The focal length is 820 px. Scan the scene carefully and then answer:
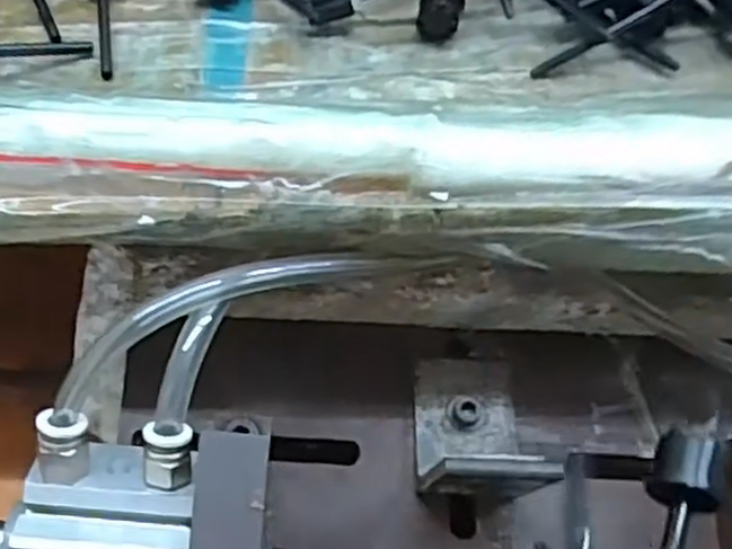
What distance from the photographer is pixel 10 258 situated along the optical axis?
0.379 metres

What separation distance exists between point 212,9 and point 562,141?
136 mm

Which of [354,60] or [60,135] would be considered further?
[354,60]

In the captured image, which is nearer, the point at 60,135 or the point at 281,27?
the point at 60,135

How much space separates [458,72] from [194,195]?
106mm

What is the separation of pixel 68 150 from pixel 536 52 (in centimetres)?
16.4

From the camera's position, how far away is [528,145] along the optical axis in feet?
0.809

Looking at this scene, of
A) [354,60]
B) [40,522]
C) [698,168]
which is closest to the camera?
[40,522]

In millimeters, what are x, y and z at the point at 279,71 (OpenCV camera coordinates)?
(-31, -69, 286)

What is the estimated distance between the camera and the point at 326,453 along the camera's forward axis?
292 millimetres

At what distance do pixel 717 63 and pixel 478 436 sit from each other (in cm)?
14.8

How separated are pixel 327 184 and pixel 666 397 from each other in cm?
18.3

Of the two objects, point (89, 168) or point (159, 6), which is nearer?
point (89, 168)

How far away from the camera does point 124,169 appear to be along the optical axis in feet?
0.770

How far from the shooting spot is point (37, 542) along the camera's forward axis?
212 mm

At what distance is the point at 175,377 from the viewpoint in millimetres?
232

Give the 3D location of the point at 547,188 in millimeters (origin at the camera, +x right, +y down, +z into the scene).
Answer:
(50, -24, 249)

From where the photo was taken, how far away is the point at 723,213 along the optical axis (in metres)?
0.257

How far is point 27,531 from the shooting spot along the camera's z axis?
213 millimetres

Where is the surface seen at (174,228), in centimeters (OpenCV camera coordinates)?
(-5.7, -1.4, 23.9)

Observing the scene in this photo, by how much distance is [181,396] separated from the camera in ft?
0.758

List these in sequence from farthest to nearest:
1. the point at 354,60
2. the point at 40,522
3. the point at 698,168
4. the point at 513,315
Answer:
the point at 513,315 > the point at 354,60 > the point at 698,168 > the point at 40,522

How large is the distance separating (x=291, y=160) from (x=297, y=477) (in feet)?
0.380
